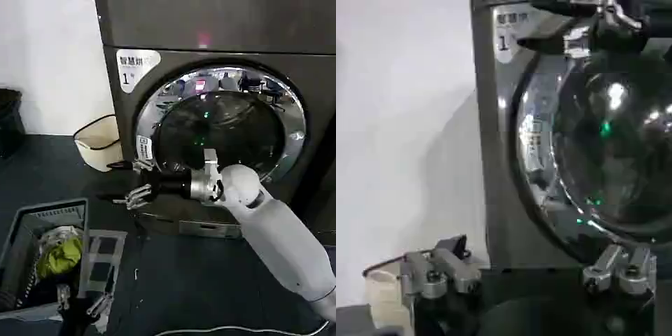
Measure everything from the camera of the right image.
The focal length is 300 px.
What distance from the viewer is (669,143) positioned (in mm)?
668

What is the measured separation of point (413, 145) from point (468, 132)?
0.26 meters

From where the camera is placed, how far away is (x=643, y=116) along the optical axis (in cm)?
66.8

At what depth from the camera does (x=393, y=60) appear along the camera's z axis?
4.717ft

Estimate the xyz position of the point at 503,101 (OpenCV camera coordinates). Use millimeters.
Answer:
(-1, -138, 633)

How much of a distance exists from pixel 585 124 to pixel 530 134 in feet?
0.46

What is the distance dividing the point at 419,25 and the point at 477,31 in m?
0.95

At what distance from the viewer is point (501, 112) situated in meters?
0.63

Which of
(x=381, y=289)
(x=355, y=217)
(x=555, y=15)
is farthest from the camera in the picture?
(x=355, y=217)

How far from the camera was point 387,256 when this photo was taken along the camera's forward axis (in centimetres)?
131.5

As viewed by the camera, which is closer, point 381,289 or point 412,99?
point 381,289

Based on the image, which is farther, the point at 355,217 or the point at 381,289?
the point at 355,217

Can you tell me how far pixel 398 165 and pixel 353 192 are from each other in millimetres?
226

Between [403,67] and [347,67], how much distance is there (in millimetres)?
256

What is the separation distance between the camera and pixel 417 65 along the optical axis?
1440 millimetres

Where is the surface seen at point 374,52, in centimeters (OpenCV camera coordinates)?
(-60.9, -54.5, 143.9)

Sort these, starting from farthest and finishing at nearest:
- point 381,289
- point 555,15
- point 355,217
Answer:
point 355,217
point 381,289
point 555,15

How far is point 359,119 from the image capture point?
139.3 cm

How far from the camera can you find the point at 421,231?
1337 mm

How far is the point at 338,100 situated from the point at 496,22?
105.7cm

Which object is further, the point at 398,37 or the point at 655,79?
the point at 398,37

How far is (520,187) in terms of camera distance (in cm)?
62.4

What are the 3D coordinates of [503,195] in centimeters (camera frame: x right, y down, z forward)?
(-0.1, 5.7, 61.7)
